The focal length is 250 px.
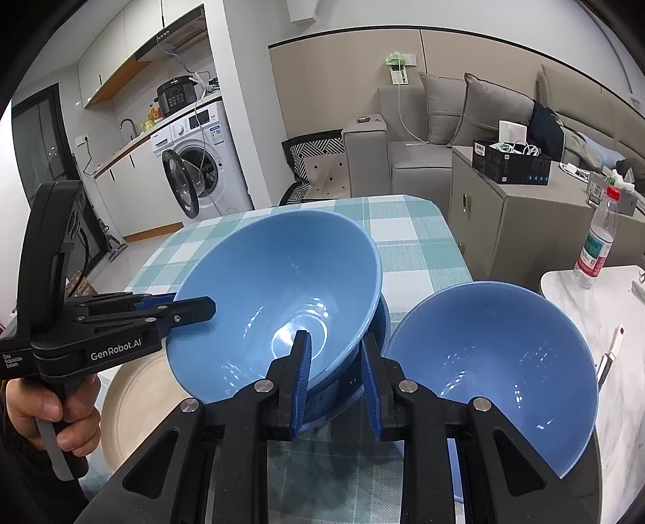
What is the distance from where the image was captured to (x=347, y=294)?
195 millimetres

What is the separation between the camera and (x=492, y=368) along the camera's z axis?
18.0 centimetres

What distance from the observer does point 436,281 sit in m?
0.308

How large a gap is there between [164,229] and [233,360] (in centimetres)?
219.8

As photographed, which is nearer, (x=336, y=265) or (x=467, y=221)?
(x=336, y=265)

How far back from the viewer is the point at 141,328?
99mm

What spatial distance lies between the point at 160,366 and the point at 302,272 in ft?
0.732

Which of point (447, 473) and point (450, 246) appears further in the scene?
point (450, 246)

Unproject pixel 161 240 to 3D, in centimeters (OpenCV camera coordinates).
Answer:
(-149.9, -33.1, 174.6)

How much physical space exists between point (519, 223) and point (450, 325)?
401 millimetres

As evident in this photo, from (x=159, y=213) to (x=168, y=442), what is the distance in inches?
88.03

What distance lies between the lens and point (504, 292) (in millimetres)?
173

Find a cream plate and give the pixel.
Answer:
(132,402)

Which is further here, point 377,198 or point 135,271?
point 135,271

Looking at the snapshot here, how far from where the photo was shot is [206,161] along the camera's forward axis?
1.219 meters

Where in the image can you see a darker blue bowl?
(346, 386)

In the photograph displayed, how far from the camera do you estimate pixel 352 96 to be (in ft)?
4.428

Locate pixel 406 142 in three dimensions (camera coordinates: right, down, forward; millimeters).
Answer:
(434, -813, 1266)

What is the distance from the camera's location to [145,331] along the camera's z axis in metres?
0.102
